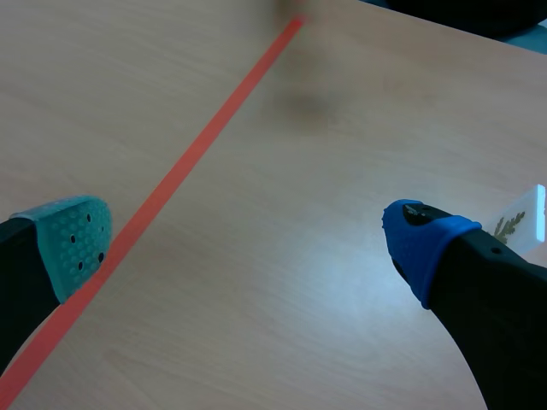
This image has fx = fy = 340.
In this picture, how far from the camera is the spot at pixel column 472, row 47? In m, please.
~0.518 m

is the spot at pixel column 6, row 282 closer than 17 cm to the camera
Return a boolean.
true

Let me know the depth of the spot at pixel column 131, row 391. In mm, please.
~262 mm

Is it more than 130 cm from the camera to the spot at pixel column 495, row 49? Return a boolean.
false

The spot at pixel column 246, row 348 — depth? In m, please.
~0.284 m

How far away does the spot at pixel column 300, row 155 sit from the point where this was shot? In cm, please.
~39.1 cm

